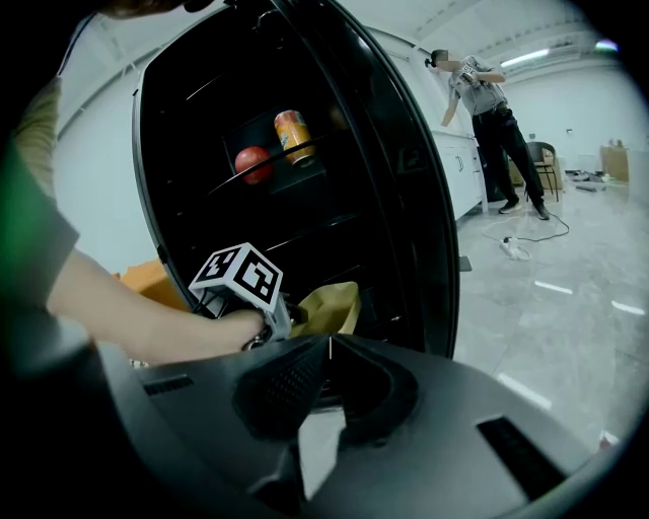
which is deeper the open mini fridge located at (x=421, y=234) or point (x=420, y=157)
Reply in plain English. -> the open mini fridge located at (x=421, y=234)
closest to cam between point (x=249, y=254) and point (x=439, y=175)? Reply in plain English. -> Point (x=439, y=175).
Determine whether point (x=451, y=192) or point (x=276, y=346) is closer to the camera. Reply in plain English. -> The closer one is point (x=276, y=346).
For this image, determine the depth of point (x=424, y=147). Reply in plain English. -> It's roughly 9.8 cm from the lens.
Checking: how far is point (x=461, y=279) from my camera right now? Reply in plain English. -> Approximately 60.6 cm.
how far between point (x=249, y=254) and the open mini fridge located at (x=421, y=234)
Reply in plain English. -> roughly 19.4 cm
